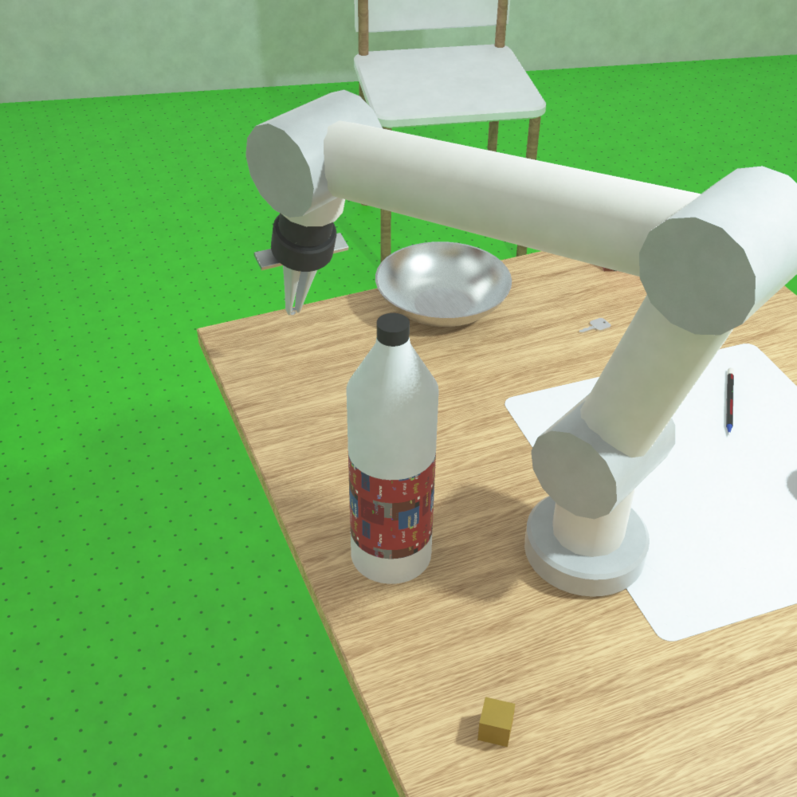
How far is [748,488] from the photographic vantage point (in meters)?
1.22

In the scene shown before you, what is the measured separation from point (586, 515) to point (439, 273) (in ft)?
1.99

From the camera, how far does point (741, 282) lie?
2.556 feet

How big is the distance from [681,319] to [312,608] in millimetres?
1288

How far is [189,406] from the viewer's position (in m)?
2.41

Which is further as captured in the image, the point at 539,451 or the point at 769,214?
the point at 539,451

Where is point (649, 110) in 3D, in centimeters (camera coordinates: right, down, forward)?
(87.5, -100.6, 364.5)

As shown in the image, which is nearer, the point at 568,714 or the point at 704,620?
the point at 568,714

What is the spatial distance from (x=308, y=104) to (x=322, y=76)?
283.0 cm

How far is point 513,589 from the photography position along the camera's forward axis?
1.11 meters

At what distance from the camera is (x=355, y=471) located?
1027mm

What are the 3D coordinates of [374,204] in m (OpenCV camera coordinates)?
(-0.023, -0.192, 1.033)

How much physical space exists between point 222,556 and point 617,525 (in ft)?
3.82

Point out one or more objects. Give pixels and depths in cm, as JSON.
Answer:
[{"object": "key", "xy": [597, 325], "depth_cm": 146.2}, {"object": "bowl", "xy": [443, 283], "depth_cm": 153.5}]

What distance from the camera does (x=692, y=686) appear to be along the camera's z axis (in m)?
1.02

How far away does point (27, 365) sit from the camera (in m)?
2.52

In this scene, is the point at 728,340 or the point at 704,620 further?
the point at 728,340

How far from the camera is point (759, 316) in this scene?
148.9 cm
